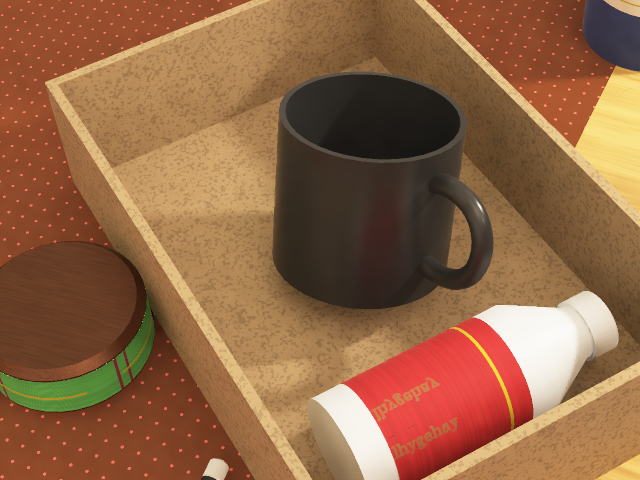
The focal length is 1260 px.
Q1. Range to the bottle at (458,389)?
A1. 54.0 centimeters

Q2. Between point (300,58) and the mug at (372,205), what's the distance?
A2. 18.1 centimeters

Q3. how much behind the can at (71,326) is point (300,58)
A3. 12.8 centimeters

